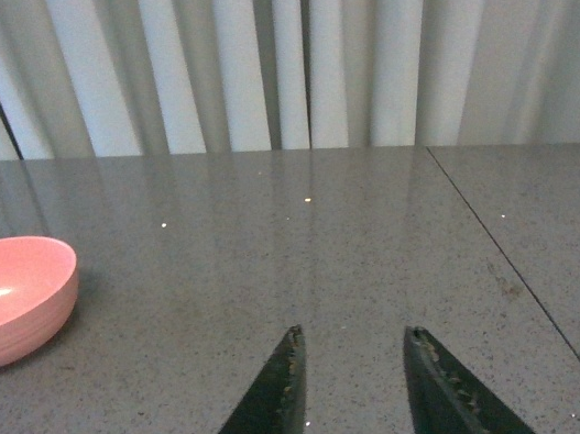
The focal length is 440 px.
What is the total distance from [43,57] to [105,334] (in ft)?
1.773

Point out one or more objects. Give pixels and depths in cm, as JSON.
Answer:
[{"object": "bowl", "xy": [6, 300], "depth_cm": 38.2}]

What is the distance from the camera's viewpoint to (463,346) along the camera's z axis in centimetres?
32.8

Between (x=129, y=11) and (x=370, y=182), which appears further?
(x=129, y=11)

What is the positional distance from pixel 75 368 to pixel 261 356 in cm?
14.0

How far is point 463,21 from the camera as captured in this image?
64.9 cm

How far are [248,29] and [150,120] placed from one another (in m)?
0.226

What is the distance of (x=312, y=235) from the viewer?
486 mm

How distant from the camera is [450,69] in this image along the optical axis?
2.249ft

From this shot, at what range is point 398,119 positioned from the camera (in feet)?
2.338

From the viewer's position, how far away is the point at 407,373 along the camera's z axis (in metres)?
0.086

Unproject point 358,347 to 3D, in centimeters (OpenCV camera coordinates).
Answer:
(5.3, 10.1, 33.2)

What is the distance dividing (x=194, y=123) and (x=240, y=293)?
16.17 inches

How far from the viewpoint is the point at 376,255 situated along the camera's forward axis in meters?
0.444

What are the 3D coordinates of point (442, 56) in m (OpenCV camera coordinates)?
(0.237, -0.248, 0.680)

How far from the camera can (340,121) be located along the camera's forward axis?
2.340 ft

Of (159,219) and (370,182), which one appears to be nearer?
(159,219)

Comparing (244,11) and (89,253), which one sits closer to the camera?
(89,253)
